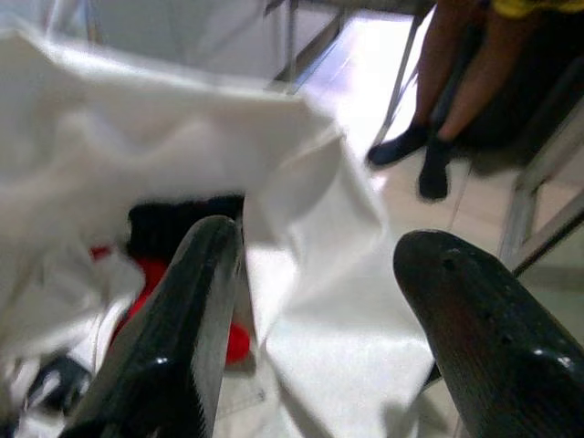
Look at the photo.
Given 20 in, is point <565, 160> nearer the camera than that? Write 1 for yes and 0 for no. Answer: 0
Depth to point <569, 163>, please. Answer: 88.7 cm
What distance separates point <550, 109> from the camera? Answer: 95.3 cm
